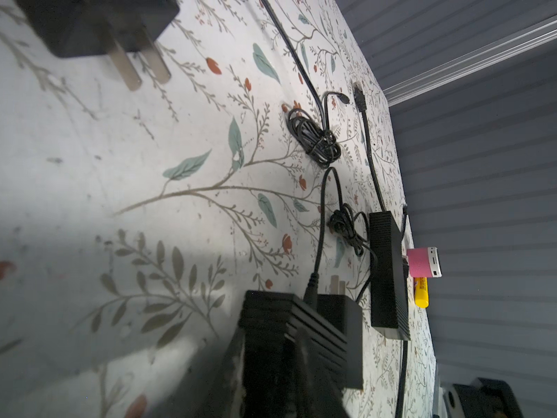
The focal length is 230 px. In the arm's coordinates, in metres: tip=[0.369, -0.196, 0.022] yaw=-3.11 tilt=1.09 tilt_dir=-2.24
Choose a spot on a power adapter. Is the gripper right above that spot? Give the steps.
Power adapter: at (82, 28)
Where the gripper would land: (266, 344)
Gap right in the picture ≈ -0.074 m
Gap up in the picture ≈ 0.084 m
Picture right, in the arm's axes = (cos(yaw), sin(yaw)) = (cos(-3.11), sin(-3.11)) = (-1.000, -0.032)
Picture up, in the arm's axes = (-sin(yaw), cos(yaw)) = (0.032, -1.000)
Move = gap right × picture right + gap up × picture up = -0.074 × (-1.000, -0.032) + 0.084 × (0.032, -1.000) = (0.077, -0.082) m
Goal = tip + move = (0.369, -0.196) + (0.077, -0.082) = (0.446, -0.278) m
Distance to move = √(0.077² + (-0.082)²) = 0.112 m
Lined up (within 0.02 m)? 0.112 ≥ 0.02, so no
